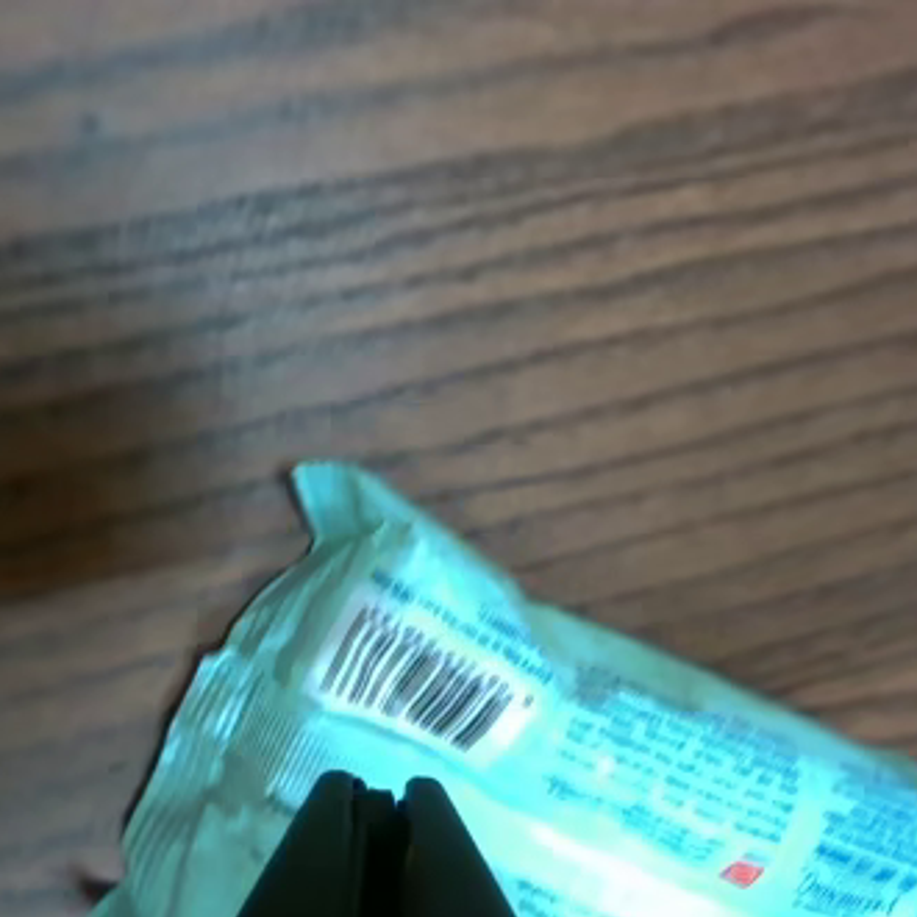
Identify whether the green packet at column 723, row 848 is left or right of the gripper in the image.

Right

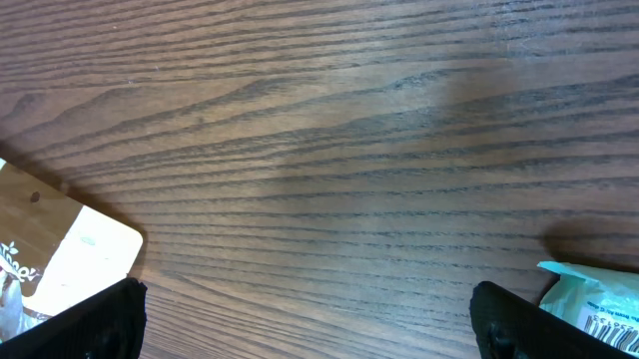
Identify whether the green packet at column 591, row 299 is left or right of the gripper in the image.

Right

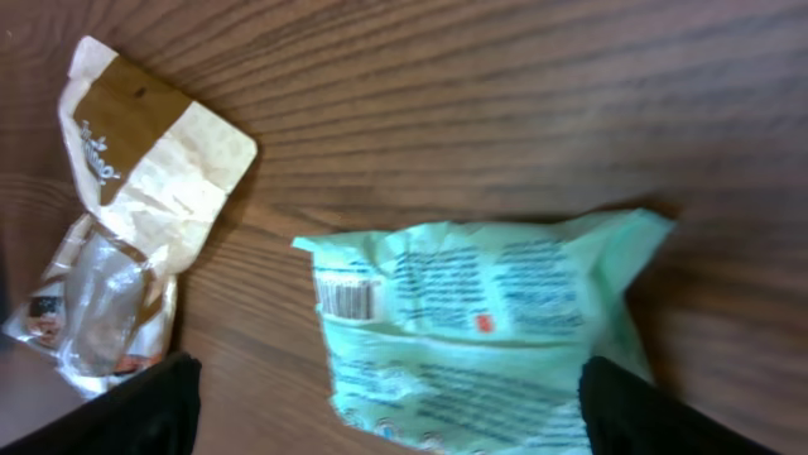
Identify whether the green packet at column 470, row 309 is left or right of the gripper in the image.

Right

